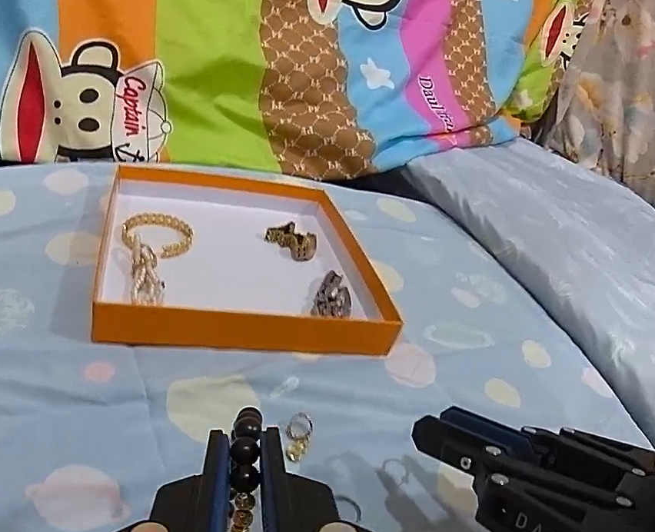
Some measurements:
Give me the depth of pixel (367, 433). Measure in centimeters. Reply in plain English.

In camera coordinates, pixel (367, 433) has a depth of 27.1 centimeters.

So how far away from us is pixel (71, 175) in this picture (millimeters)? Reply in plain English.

The estimated depth of pixel (71, 175) from the camera is 415 millimeters.

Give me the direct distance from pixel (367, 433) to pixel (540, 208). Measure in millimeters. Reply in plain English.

The distance from pixel (367, 433) to pixel (540, 208) is 548 millimeters.

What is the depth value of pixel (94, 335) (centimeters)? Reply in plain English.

The depth of pixel (94, 335) is 25.5 centimeters.

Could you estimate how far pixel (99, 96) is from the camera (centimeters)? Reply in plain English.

The camera is separated from pixel (99, 96) by 48.5 centimeters.

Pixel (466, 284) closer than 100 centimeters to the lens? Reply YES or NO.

YES

